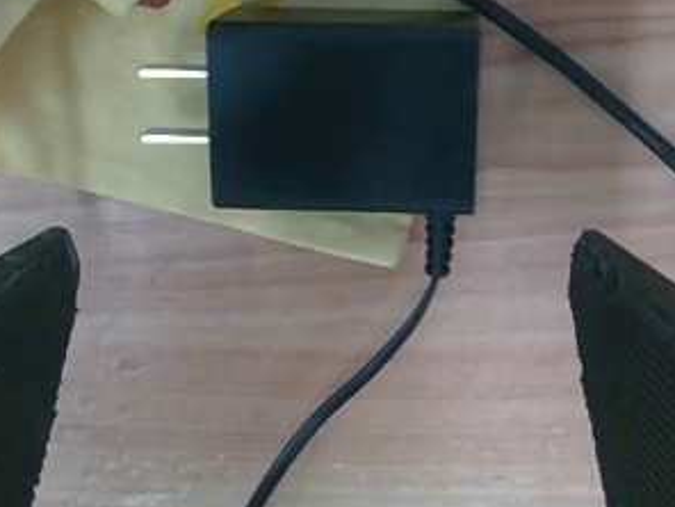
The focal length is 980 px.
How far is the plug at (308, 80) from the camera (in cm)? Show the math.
Real size ≈ 3.8 cm
Edge pixels: (306, 208), (310, 10)
Apparent size = √((310 - 306)² + (208 - 10)²) = 198 px
Depth = focal length × real size / apparent size = 980 × 3.8 / 198 = 18.8 cm
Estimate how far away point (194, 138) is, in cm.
20.0
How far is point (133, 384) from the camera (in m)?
0.218
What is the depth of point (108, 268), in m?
0.212
